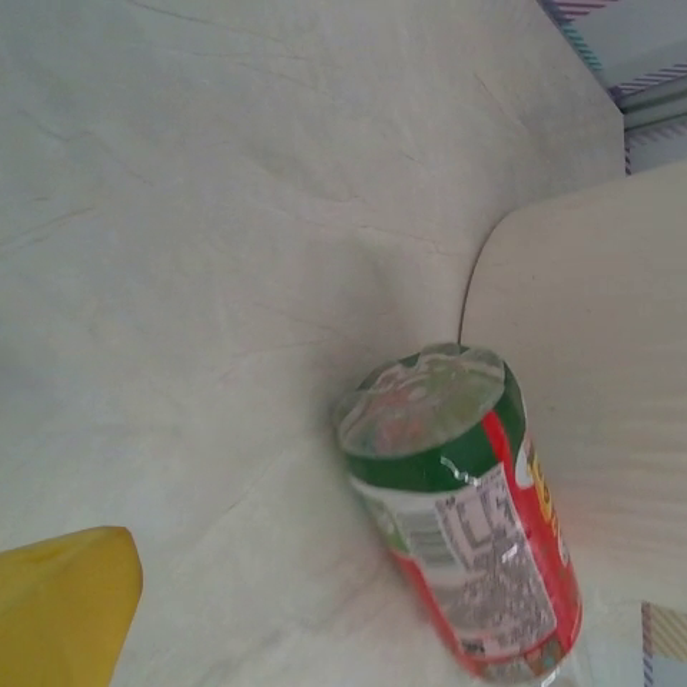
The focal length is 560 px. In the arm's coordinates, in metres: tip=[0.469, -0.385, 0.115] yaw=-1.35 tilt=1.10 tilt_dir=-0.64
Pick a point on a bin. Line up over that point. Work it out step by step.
Bin: at (681, 329)
Spot straight below the gripper: (136, 520)
Error right in the picture ≈ 0.139 m
Error up in the picture ≈ 0.059 m
Picture right, in the arm's axes = (cos(yaw), sin(yaw)) = (cos(-1.35), sin(-1.35)) = (0.219, -0.976)
Picture up, in the arm's axes = (-sin(yaw), cos(yaw)) = (0.976, 0.219)
Move = error right × picture right + error up × picture up = 0.139 × (0.219, -0.976) + 0.059 × (0.976, 0.219) = (0.088, -0.123) m
Goal = tip + move = (0.469, -0.385) + (0.088, -0.123) = (0.557, -0.508) m
Distance to move = √(0.088² + (-0.123)²) = 0.151 m
Lined up to begin with (within 0.02 m)? 0.151 ≥ 0.02, so no
